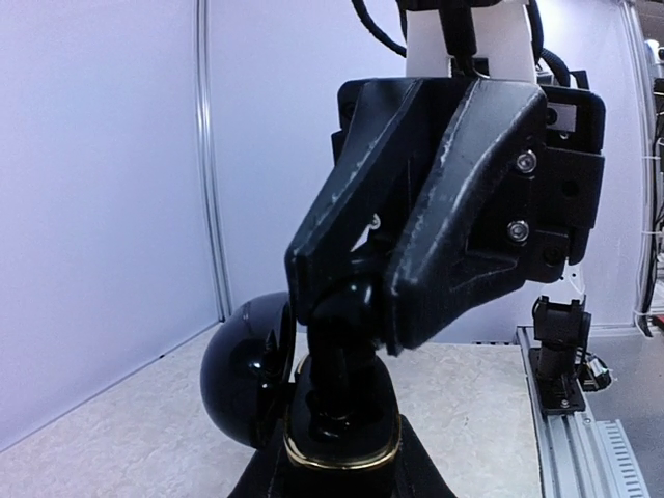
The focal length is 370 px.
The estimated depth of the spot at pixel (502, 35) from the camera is 4.2 inches.
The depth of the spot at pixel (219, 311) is 37.7 inches.
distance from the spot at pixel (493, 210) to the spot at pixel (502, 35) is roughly 2.7 inches
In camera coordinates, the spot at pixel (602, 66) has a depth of 21.1 inches.
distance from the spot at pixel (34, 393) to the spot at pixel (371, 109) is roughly 27.3 inches
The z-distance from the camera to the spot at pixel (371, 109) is 3.9 inches.
